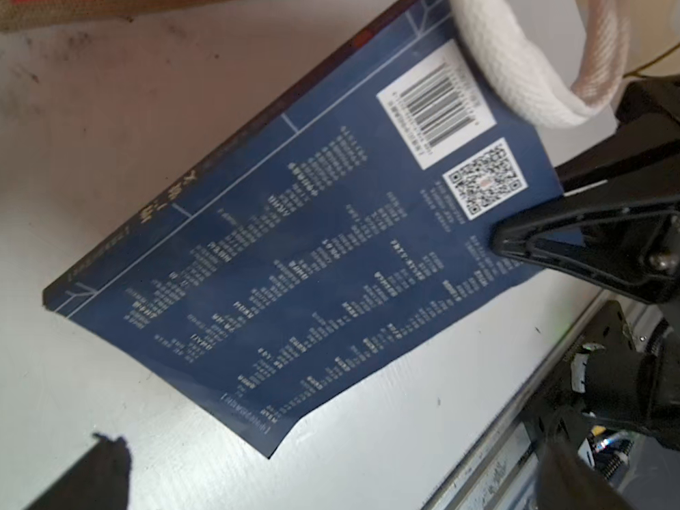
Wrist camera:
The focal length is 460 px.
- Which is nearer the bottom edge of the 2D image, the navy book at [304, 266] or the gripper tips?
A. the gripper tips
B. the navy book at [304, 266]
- A
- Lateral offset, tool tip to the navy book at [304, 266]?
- Left: 12 mm.
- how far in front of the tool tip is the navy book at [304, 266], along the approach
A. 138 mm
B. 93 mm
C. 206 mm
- B
